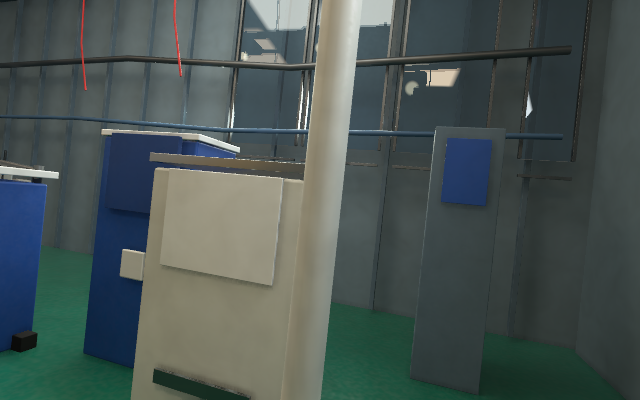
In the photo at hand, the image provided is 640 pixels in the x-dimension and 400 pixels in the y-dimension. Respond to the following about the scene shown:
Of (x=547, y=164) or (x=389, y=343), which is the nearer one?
(x=389, y=343)

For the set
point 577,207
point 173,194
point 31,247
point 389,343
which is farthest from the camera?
point 577,207

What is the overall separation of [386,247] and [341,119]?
3658mm

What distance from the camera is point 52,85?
6.685 meters

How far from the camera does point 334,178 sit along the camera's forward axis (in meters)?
1.269

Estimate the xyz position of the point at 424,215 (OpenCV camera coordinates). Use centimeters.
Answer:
(141.6, 21.0, 456.2)

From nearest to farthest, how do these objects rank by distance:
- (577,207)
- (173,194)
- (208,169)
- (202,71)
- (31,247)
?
(173,194) → (208,169) → (31,247) → (577,207) → (202,71)

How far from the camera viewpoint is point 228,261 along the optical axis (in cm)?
177.3

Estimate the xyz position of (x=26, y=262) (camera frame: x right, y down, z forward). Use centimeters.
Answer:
(-239.9, 51.1, 275.1)

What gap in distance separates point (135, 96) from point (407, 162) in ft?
16.207

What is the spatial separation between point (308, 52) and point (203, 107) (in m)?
1.978

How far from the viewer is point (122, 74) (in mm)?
6172

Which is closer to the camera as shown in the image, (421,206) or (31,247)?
(31,247)

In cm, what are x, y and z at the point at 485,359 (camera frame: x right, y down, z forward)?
(170.8, 164.6, 347.4)

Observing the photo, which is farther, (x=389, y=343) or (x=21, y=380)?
(x=389, y=343)

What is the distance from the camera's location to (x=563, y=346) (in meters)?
4.052

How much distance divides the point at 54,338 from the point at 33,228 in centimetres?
100.4

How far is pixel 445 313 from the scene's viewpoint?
2.843 metres

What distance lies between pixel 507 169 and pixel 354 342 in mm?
2866

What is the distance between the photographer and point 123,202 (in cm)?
261.9

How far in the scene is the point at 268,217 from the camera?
1.714 meters

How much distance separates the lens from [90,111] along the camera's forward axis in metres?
6.372

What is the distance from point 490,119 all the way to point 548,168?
950 mm
